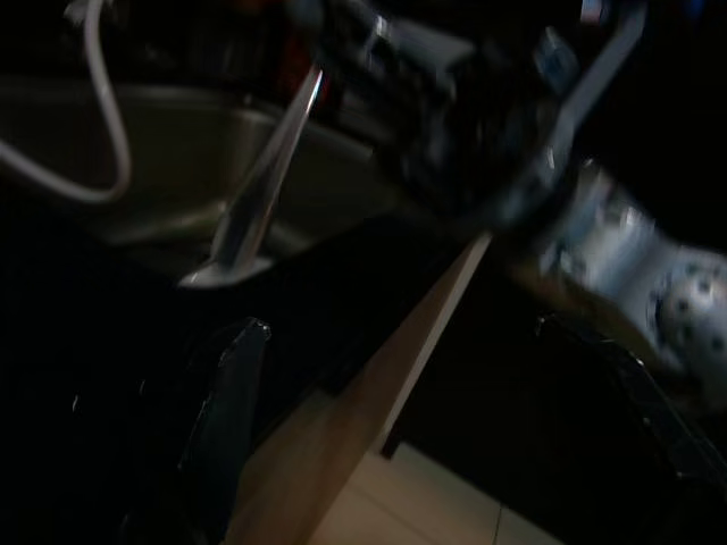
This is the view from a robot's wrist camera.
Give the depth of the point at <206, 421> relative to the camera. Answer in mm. about 70 mm
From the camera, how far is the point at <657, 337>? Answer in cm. about 20.4 cm
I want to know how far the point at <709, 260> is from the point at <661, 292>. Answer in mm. about 23 mm
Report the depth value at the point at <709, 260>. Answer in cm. about 19.7 cm
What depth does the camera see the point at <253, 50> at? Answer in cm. about 79.7 cm
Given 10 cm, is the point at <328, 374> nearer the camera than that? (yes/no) no
